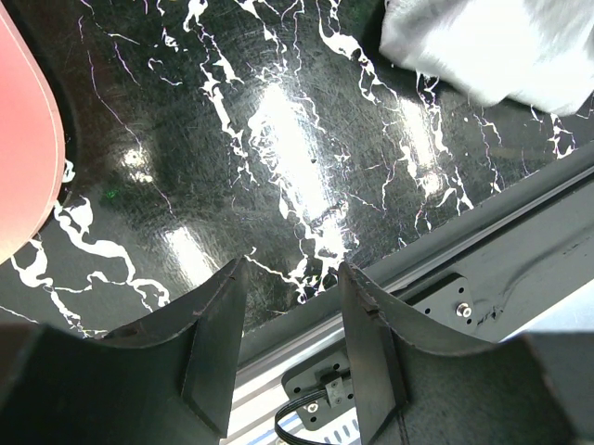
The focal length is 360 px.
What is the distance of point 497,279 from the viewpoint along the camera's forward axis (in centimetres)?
36.8

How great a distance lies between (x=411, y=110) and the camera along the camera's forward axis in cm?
29.1

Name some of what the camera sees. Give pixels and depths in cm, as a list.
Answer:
- metal rail (483, 250): 35.6 cm

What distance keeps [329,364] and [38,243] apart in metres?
0.245

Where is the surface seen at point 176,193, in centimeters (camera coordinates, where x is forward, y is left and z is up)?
(25.1, 8.4, 2.3)

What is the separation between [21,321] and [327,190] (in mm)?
233

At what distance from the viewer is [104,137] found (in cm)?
22.9

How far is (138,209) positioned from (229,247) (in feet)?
0.227

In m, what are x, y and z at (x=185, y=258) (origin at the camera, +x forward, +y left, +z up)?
(0.265, 0.083, -0.024)

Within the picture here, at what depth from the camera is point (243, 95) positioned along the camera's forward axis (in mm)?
249

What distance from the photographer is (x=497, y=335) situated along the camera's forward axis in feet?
1.274

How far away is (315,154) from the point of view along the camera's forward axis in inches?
10.85

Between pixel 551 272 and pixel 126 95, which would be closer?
pixel 126 95

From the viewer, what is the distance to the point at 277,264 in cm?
28.9

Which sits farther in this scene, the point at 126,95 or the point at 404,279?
the point at 404,279

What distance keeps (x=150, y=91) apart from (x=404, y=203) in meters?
0.214

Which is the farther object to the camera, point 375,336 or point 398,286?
point 398,286

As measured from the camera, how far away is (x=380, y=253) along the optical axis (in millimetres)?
318
